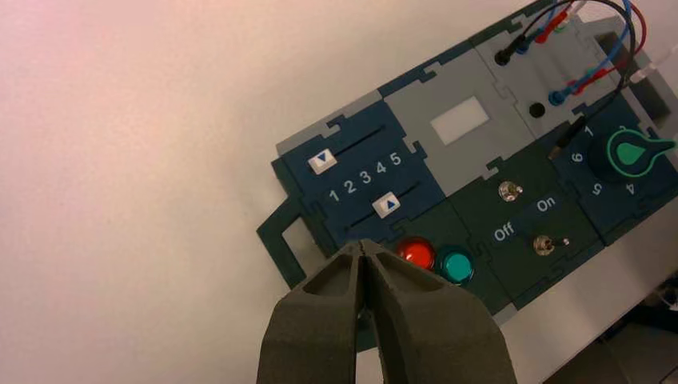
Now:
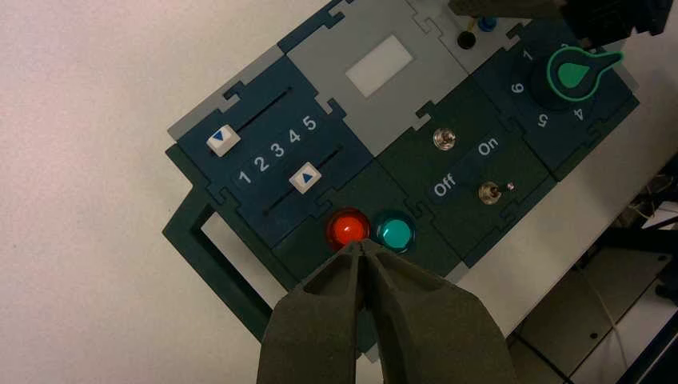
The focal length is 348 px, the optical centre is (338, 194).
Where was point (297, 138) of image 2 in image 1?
[383, 169]
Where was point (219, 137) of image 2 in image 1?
[322, 157]
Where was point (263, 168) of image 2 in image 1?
[351, 190]
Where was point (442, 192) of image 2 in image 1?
[501, 237]
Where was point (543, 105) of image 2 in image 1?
[598, 175]
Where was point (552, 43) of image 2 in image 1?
[612, 124]
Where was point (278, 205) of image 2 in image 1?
[358, 224]
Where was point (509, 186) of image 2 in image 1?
[565, 240]
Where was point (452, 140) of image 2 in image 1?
[516, 193]
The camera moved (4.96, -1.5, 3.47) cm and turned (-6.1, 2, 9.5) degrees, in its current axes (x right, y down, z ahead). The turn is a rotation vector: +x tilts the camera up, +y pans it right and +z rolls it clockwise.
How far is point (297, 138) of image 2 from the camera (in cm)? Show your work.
In image 1: (383, 169)
Lens distortion: small
Corrected for the turn = (383, 169) rotated by (6.1, -2, -9.5) degrees = (363, 125)
Parallax in x = 363 − 297 = 66 px
Pixels from centre = 363 − 338 = 25 px
Depth = (focal length × move right − pixels from centre × move ahead) / parallax = (348 × 4.96 − 25 × 3.47) / 66 = (1726.08 − 86.75) / 66 = 1639.33 / 66 = 24.8 cm
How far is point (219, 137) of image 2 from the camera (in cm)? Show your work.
In image 1: (322, 157)
Lens distortion: small
Corrected for the turn = (322, 157) rotated by (6.1, -2, -9.5) degrees = (300, 123)
Parallax in x = 300 − 219 = 81 px
Pixels from centre = 300 − 338 = -38 px
Depth = (focal length × move right − pixels from centre × move ahead) / parallax = (348 × 4.96 − (-38) × 3.47) / 81 = (1726.08 − (-131.86)) / 81 = 1857.94 / 81 = 22.9 cm
